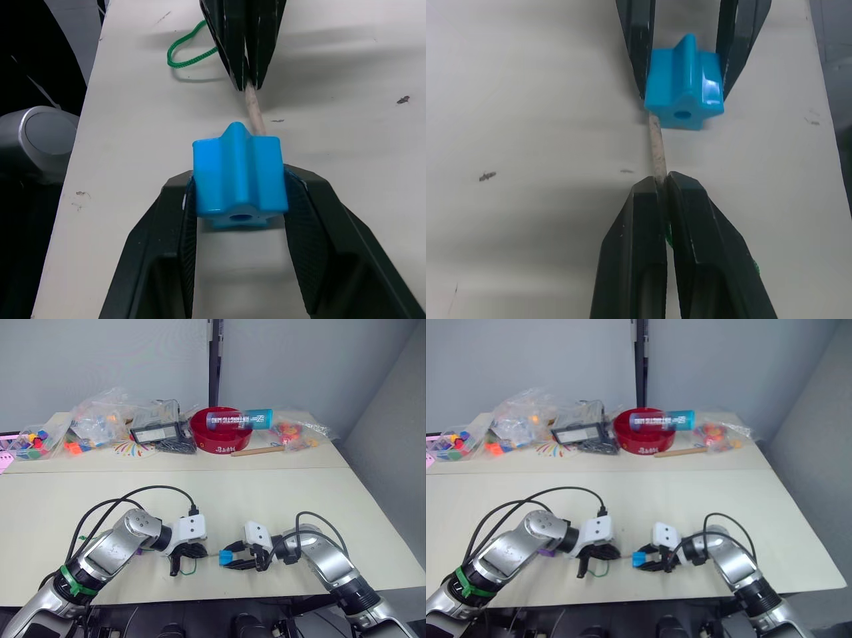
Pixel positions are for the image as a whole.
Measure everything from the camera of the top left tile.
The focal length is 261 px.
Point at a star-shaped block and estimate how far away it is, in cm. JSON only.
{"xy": [239, 176], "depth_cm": 7.7}
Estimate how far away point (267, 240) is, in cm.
9.0
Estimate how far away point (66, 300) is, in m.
0.09
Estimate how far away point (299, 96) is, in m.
0.12
